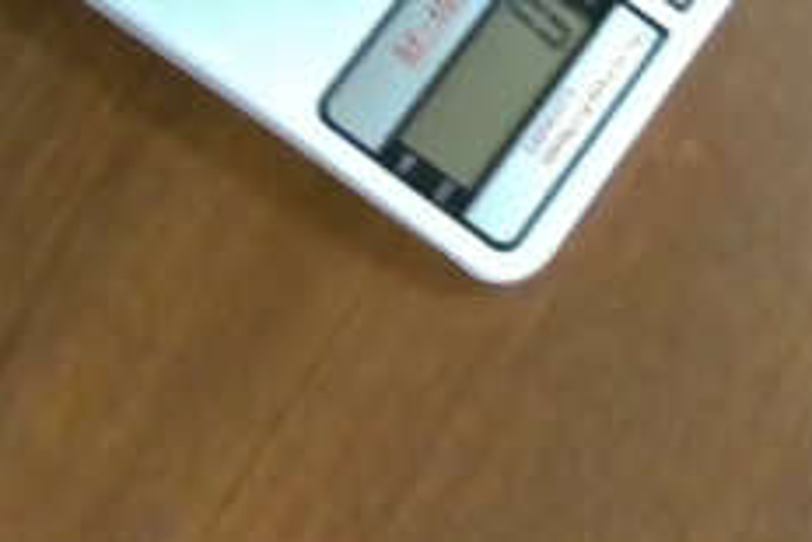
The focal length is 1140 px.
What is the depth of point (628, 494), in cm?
27.0
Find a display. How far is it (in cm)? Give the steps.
Position in the image: (526, 40)
Opposite edges: (463, 55), (530, 105)
Apparent size = √((530 − 463)² + (105 − 55)²) = 84 px
True size ≈ 1.9 cm
Depth = focal length × true size ÷ apparent size = 1140 × 1.9 ÷ 84 = 25.8 cm
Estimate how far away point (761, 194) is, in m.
0.28
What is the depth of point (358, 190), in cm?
25.9
